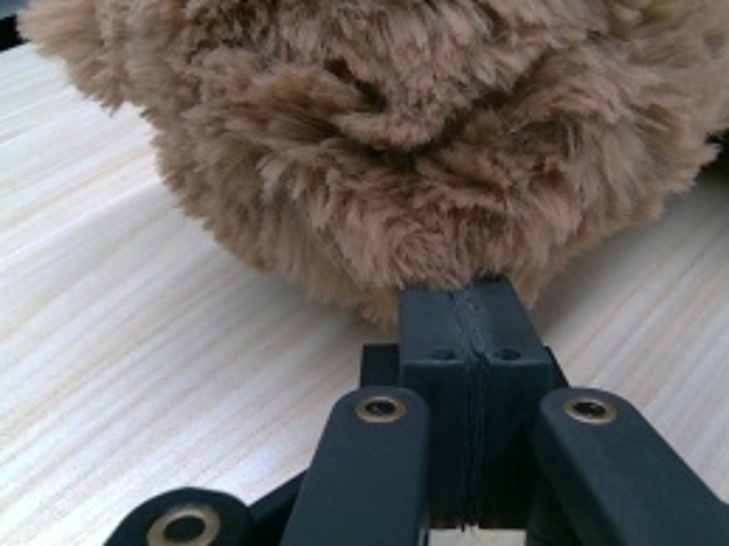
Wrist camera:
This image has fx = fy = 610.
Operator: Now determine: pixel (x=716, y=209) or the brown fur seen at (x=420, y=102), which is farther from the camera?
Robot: Measured from the camera, the farther of pixel (x=716, y=209) and the brown fur seen at (x=420, y=102) is pixel (x=716, y=209).
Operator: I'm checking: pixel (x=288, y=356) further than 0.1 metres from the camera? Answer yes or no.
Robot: yes
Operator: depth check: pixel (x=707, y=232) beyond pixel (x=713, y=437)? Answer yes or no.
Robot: yes
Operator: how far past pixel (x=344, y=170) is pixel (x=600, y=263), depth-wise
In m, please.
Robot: The depth of pixel (x=600, y=263) exceeds that of pixel (x=344, y=170) by 0.069 metres.
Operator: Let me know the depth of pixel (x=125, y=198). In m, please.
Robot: Along the camera's viewing axis, pixel (x=125, y=198) is 0.232 metres out.
